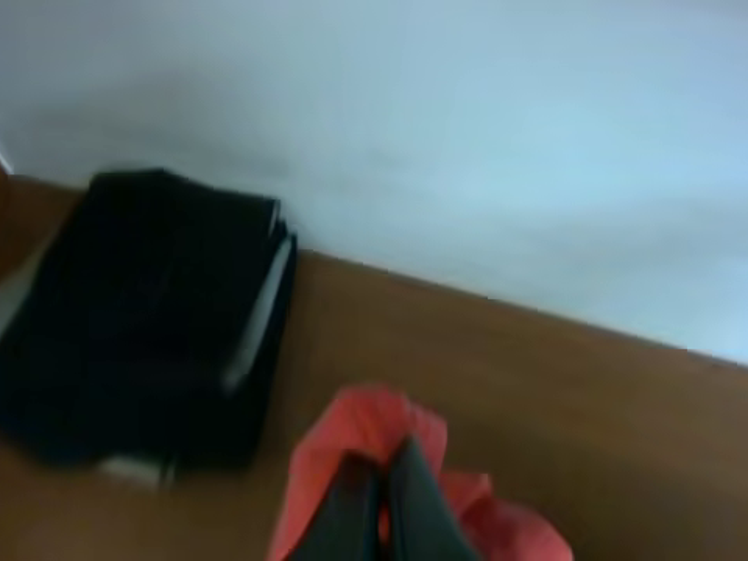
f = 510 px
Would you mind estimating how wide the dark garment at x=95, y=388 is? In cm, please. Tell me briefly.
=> Probably around 25.9 centimetres.
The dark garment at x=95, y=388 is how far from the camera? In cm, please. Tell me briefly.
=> Estimated at 46.6 centimetres.
